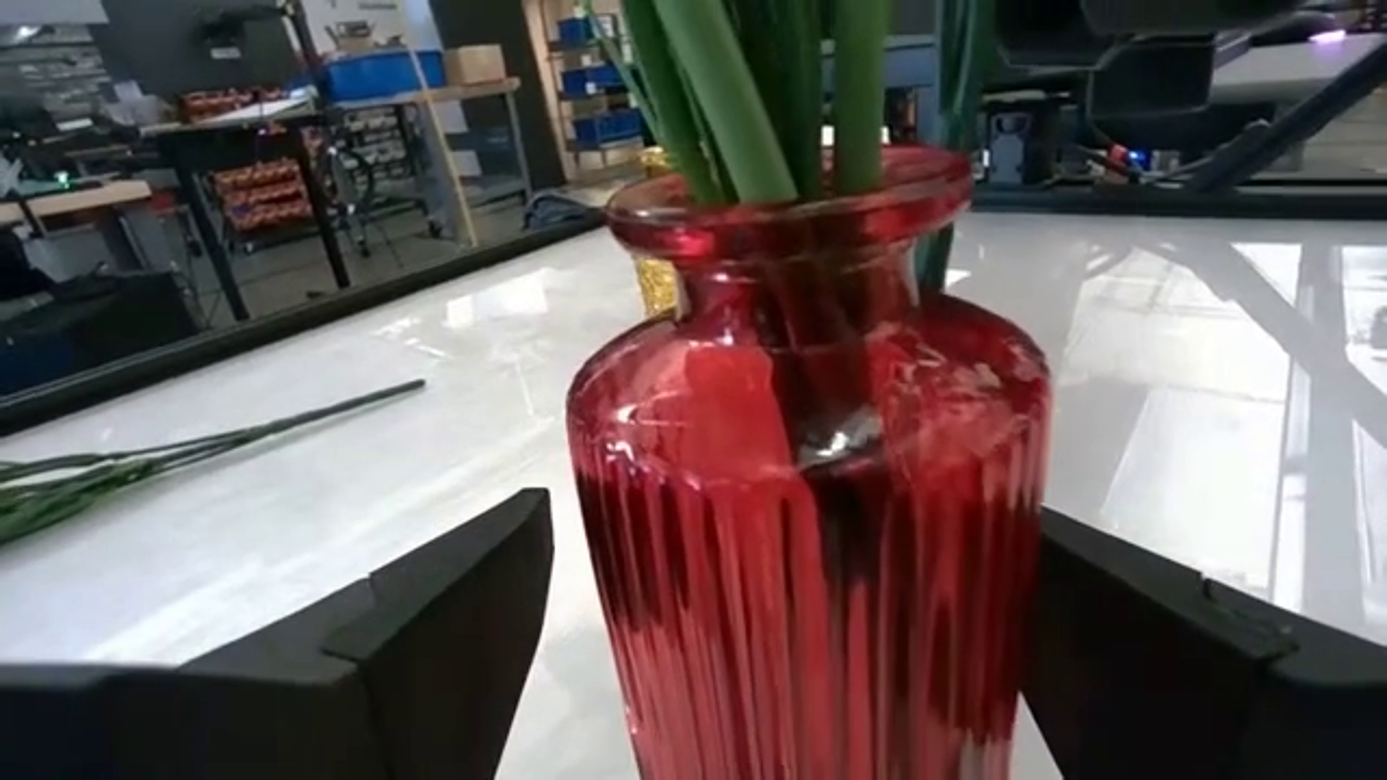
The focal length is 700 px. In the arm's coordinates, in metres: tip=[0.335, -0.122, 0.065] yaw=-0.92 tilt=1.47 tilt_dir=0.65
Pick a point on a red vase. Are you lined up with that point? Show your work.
Red vase: pixel (807, 499)
Spot straight below the gripper: below the image
Gap right in the image ≈ 0.001 m
Gap up in the image ≈ -0.036 m (as if seen from straight overhead; perspective puts the point's pixel above the landing spot)
Image right, in the arm's axes = (cos(yaw), sin(yaw)) = (cos(-0.92), sin(-0.92)) = (0.606, -0.796)
Image up, in the arm's axes = (-sin(yaw), cos(yaw)) = (0.796, 0.606)
Move = gap right × image right + gap up × image up = 0.001 × (0.606, -0.796) + (-0.036) × (0.796, 0.606) = (-0.028, -0.023) m
Target = tip + move = (0.335, -0.122) + (-0.028, -0.023) = (0.307, -0.145) m
Length of the move = √((-0.028)² + (-0.023)²) = 0.036 m
Lined up (within 0.02 m)? 0.036 ≥ 0.02, so no
